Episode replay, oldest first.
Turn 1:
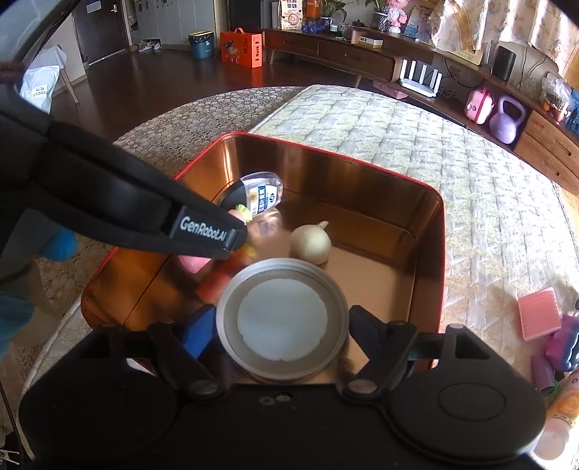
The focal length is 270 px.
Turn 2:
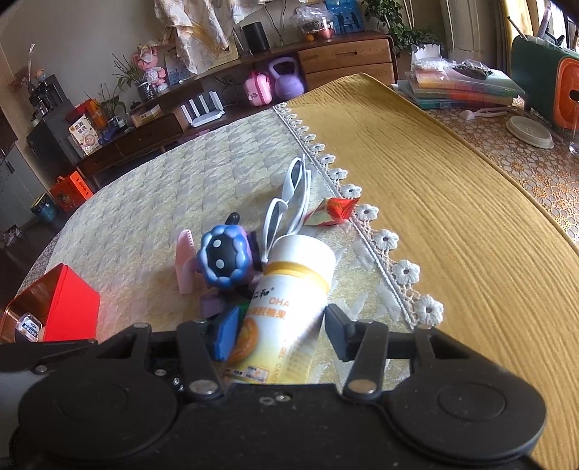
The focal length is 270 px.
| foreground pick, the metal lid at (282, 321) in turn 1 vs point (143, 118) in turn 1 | The metal lid at (282, 321) in turn 1. |
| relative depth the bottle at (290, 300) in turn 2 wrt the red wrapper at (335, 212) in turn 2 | -7.5 cm. |
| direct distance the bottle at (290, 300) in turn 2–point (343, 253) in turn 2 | 9.1 cm. |
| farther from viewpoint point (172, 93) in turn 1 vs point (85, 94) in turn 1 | Point (85, 94) in turn 1. |
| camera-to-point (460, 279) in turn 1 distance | 19.8 cm. |
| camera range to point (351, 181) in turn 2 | 26.3 cm. |
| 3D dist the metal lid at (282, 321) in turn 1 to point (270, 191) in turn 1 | 10.1 cm. |
